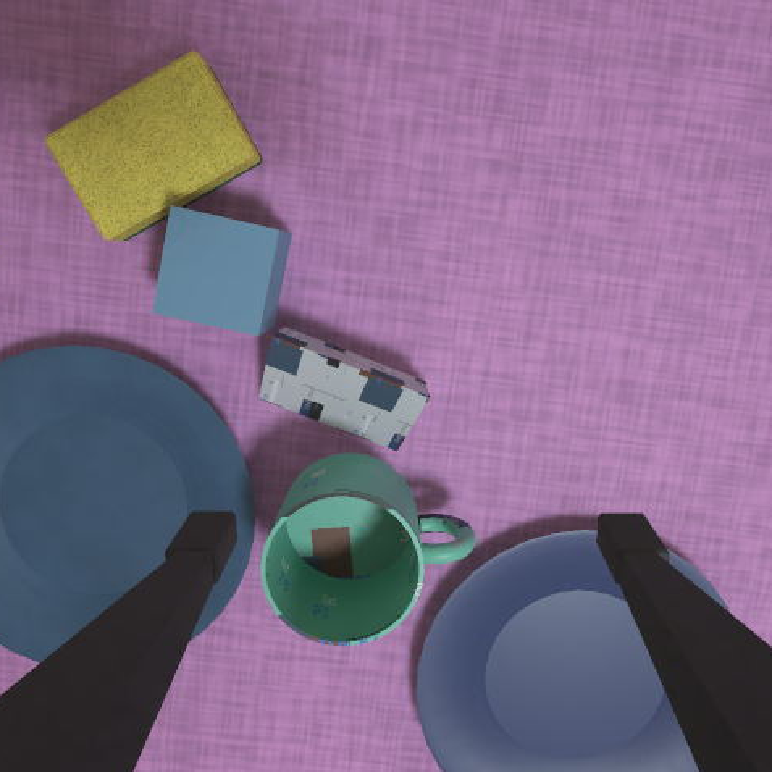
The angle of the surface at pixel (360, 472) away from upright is 0 degrees.
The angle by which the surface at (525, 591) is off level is 22 degrees.
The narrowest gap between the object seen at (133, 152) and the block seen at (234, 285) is 0.005 metres.
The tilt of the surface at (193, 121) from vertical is 90 degrees.
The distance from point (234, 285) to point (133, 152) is 0.083 metres.
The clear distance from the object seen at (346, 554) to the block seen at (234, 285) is 0.076 metres.
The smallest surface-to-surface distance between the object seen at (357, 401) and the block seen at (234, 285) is 0.006 metres.
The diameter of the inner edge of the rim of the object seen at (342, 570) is 0.072 metres.
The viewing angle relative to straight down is 9 degrees.
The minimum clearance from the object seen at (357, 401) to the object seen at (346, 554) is 0.008 metres.
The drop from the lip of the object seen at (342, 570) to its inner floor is 0.072 metres.
